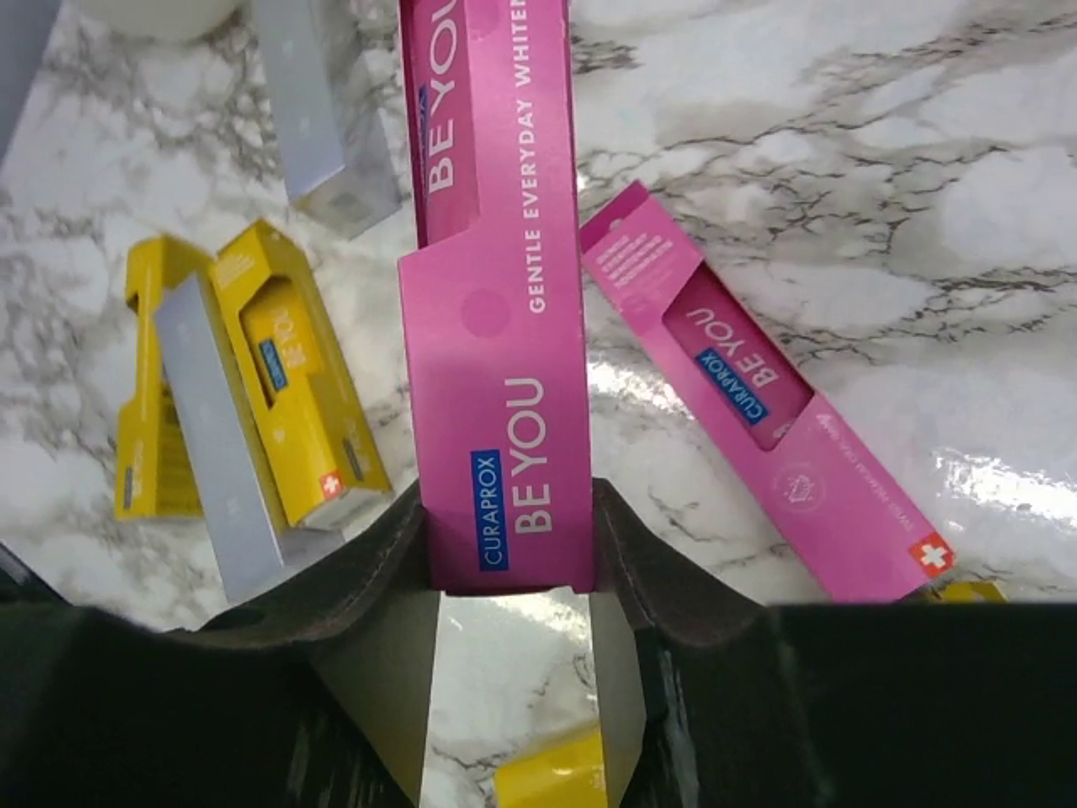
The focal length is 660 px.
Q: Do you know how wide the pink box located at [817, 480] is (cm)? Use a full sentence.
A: The real-world width of the pink box located at [817, 480] is close to 3.8 cm.
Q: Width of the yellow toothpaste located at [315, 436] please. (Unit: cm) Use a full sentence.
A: The span of the yellow toothpaste located at [315, 436] from edge to edge is 4.8 cm.
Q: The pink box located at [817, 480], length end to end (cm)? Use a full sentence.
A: The maximum extent of the pink box located at [817, 480] is roughly 17.0 cm.
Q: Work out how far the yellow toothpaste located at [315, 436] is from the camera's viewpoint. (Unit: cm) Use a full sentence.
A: From where the picture was taken, the yellow toothpaste located at [315, 436] is about 29.5 cm away.
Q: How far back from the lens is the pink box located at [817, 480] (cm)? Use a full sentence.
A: The pink box located at [817, 480] is at a depth of 20.4 cm.
